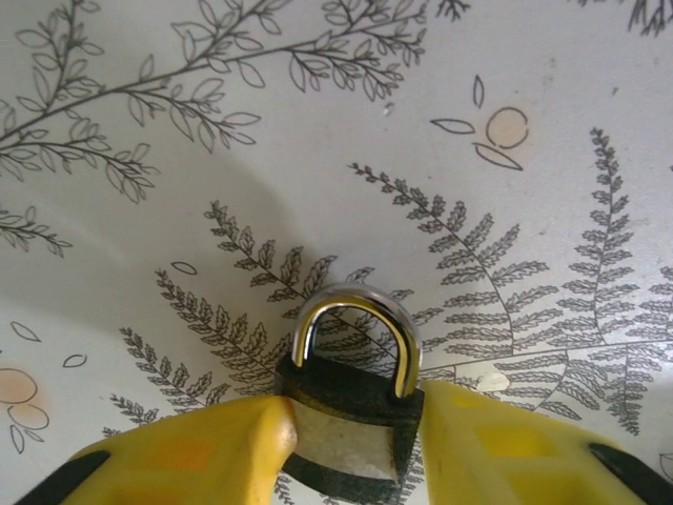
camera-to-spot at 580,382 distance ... 96 mm
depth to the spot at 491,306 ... 88 mm
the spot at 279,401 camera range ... 89 mm
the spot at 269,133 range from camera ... 74 mm
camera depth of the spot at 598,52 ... 67 mm
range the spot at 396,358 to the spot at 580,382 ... 46 mm
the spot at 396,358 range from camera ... 87 mm
